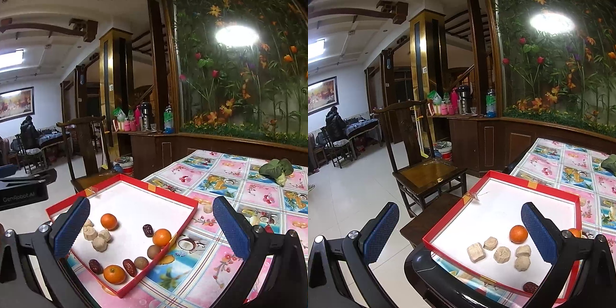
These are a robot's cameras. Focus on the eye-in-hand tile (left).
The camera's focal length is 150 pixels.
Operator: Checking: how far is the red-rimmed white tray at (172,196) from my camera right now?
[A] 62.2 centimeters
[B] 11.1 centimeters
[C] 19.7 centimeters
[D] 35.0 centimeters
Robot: [D]
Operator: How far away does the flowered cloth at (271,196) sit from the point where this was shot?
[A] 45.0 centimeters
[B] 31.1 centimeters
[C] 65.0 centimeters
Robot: [B]
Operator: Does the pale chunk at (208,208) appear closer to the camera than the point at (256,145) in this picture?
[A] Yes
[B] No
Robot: [A]
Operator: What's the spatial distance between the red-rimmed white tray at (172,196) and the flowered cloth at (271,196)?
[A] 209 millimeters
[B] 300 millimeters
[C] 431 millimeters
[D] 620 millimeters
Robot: [B]
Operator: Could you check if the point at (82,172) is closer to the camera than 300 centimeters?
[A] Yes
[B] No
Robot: [A]
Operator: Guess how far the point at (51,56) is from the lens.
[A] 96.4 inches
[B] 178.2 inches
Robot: [A]
